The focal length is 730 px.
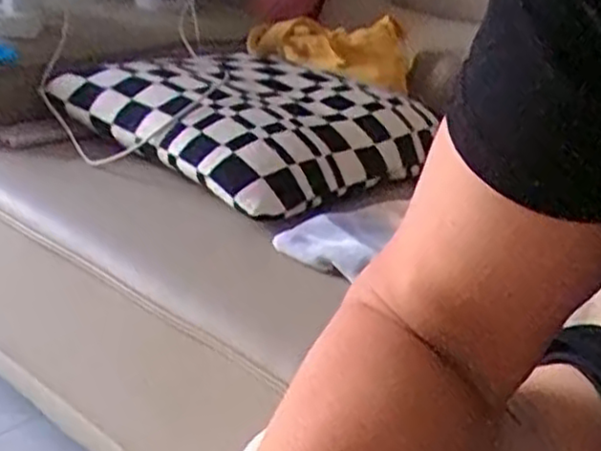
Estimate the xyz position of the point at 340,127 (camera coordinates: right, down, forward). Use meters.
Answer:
(0.049, -0.119, 0.887)

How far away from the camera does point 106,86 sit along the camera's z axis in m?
0.90

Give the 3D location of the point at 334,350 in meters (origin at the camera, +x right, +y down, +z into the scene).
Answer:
(0.015, 0.054, 0.320)

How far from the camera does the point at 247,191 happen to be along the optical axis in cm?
74.0

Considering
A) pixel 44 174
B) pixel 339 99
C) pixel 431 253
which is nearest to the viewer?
pixel 431 253

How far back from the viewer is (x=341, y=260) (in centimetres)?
67.2

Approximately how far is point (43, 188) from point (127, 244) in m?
0.13

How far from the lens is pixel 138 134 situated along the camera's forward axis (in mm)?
829

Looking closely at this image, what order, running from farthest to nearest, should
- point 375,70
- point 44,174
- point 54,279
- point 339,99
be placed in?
point 375,70 > point 339,99 > point 44,174 > point 54,279

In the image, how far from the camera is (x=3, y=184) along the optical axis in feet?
2.65

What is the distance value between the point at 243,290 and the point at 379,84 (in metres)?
0.50

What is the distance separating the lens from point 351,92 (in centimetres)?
97.4

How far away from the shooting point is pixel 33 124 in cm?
92.0

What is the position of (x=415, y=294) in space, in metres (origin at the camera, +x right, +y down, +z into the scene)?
(0.049, 0.029, 0.311)

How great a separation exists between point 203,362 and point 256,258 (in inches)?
4.36

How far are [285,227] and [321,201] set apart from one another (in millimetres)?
77

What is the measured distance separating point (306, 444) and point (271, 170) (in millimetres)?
515

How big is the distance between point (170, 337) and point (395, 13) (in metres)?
0.69

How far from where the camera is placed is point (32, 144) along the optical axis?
899 millimetres

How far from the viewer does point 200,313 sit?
0.64 m

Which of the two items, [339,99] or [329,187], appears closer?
[329,187]

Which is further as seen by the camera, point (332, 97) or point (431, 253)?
point (332, 97)

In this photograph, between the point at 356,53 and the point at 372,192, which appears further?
the point at 356,53
